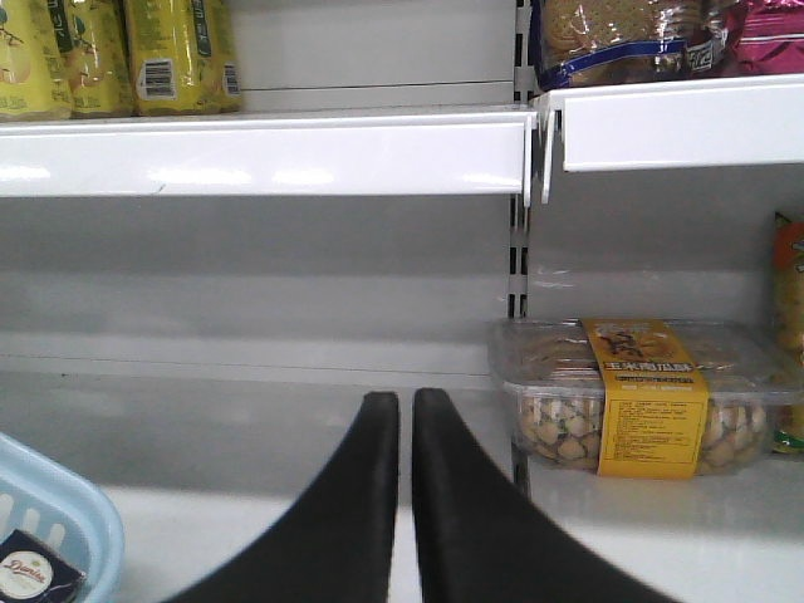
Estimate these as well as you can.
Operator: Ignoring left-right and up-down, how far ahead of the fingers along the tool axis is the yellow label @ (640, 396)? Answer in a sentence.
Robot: Depth-wise, along the approach, the yellow label @ (640, 396) lies in front of the fingers by 30.3 cm.
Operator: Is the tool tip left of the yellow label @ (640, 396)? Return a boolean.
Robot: true
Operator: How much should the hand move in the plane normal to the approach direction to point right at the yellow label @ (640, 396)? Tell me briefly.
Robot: The gripper should go 18.0 cm right and 17.4 cm down.
